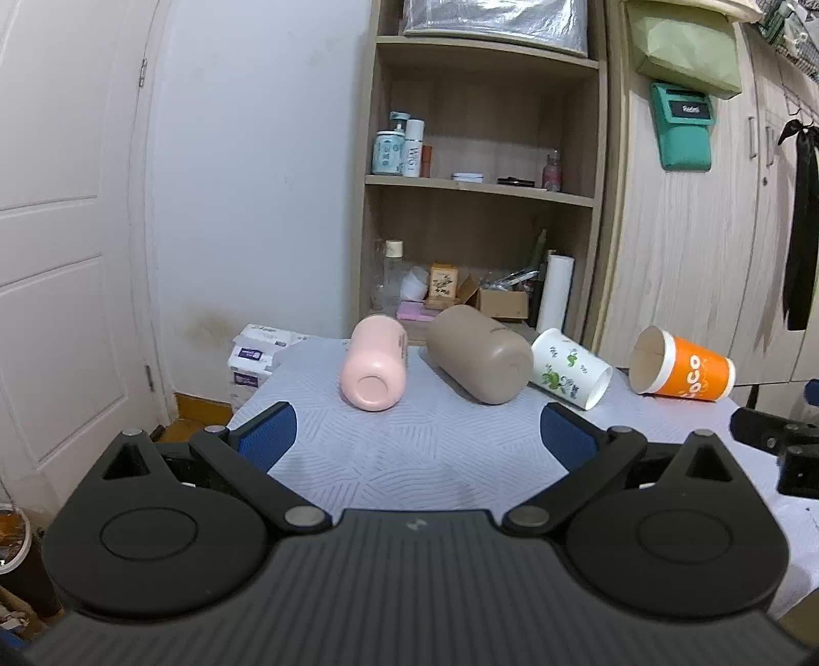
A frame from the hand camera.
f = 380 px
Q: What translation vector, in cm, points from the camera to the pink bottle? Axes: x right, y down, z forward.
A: (-3.4, 4.9, 32.1)
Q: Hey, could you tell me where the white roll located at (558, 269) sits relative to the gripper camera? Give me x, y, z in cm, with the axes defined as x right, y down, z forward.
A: (31.3, -10.0, 78.3)
